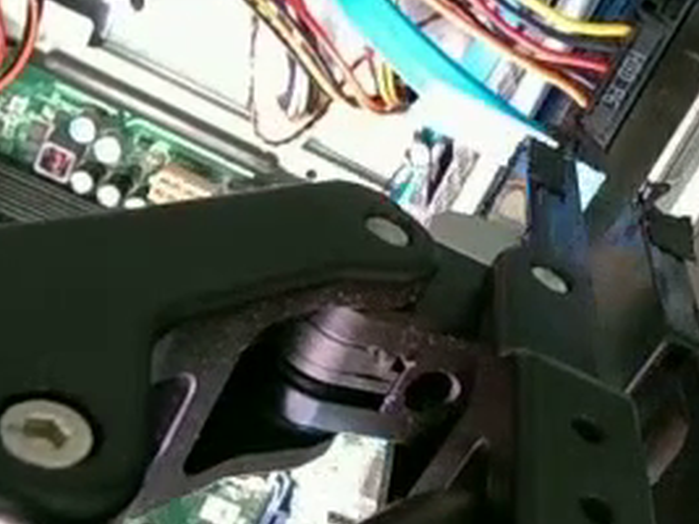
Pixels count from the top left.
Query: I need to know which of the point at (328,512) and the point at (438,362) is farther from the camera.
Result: point at (328,512)
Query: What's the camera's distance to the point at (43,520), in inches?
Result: 2.6
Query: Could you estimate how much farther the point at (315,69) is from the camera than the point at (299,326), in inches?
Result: 6.7
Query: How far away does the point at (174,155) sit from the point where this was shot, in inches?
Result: 14.2
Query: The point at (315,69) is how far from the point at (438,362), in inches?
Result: 7.0
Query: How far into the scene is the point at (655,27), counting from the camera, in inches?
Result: 7.5
